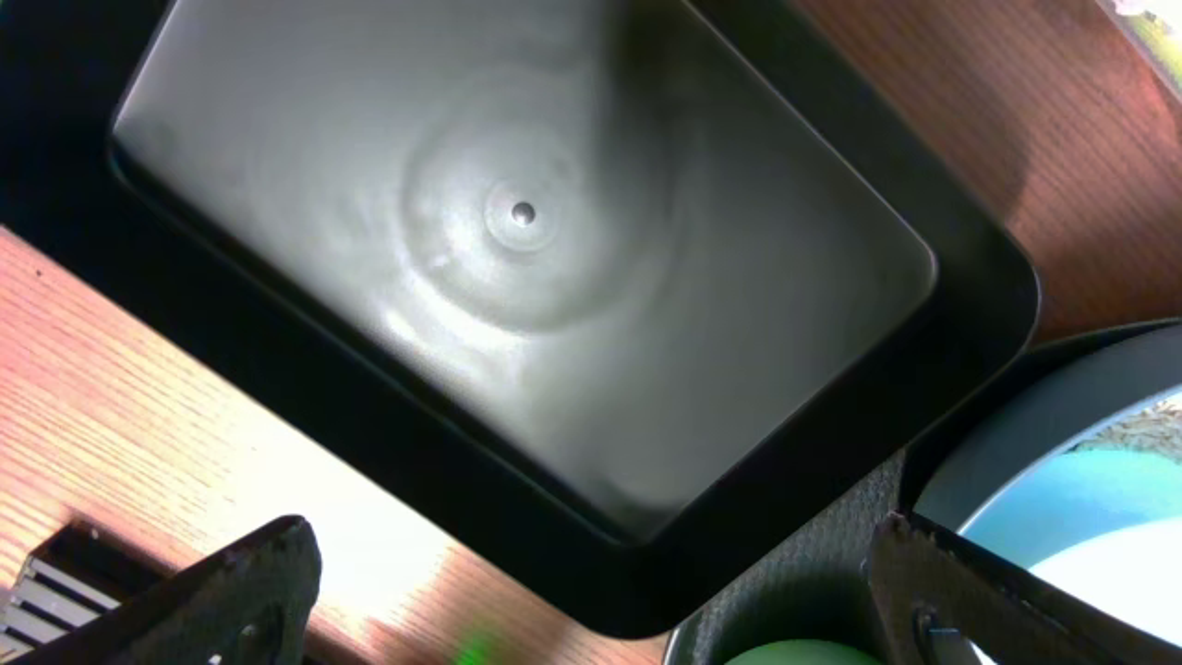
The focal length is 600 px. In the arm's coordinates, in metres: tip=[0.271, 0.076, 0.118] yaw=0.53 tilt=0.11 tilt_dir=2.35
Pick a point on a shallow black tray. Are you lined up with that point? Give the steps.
Shallow black tray: at (630, 588)
Spot straight below the gripper: (603, 305)
Gap right in the picture ≈ 0.012 m
Gap up in the picture ≈ -0.110 m
Picture right, in the arm's axes = (cos(yaw), sin(yaw)) = (cos(0.53), sin(0.53)) = (0.863, 0.506)
Picture up, in the arm's axes = (-sin(yaw), cos(yaw)) = (-0.506, 0.863)
Move = gap right · picture right + gap up · picture up = 0.012 · (0.863, 0.506) + (-0.110) · (-0.506, 0.863) = (0.066, -0.089) m
New position = tip + move = (0.271, 0.076) + (0.066, -0.089) = (0.337, -0.013) m
Length of the move = √(0.066² + (-0.089)²) = 0.111 m
Lined up (within 0.02 m)? 0.111 ≥ 0.02, so no
